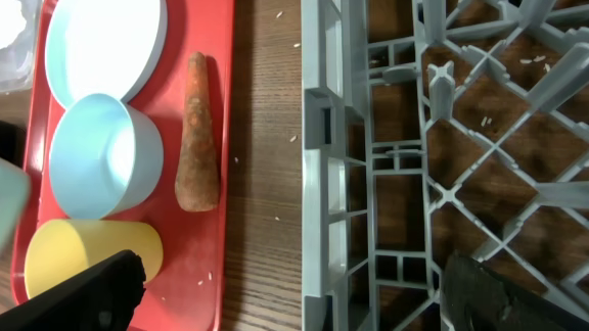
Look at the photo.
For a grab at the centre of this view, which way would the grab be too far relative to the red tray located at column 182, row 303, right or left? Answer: right
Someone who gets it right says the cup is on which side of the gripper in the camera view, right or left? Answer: left
